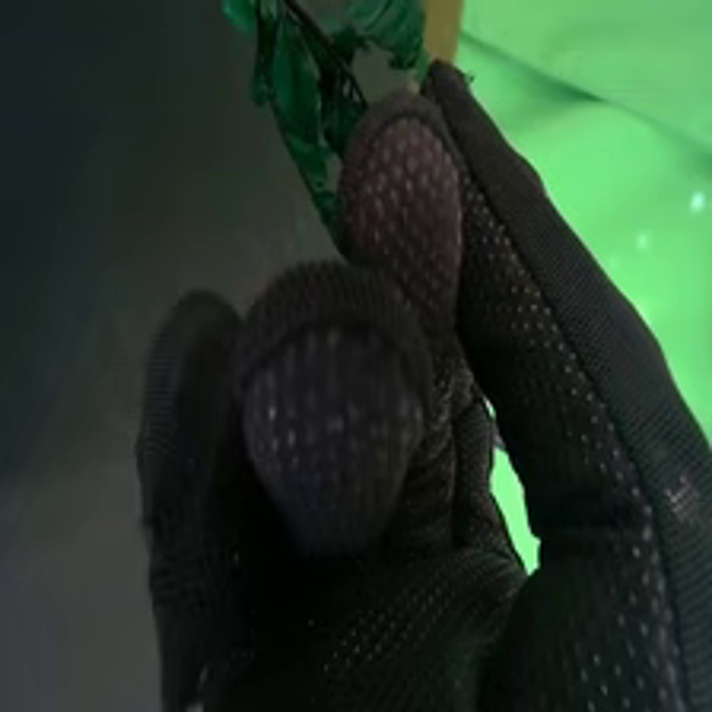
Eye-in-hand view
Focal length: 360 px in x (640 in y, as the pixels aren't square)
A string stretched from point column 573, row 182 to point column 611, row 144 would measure 108 mm.
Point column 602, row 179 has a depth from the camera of 1044 mm.
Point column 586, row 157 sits 1047 mm from the camera.
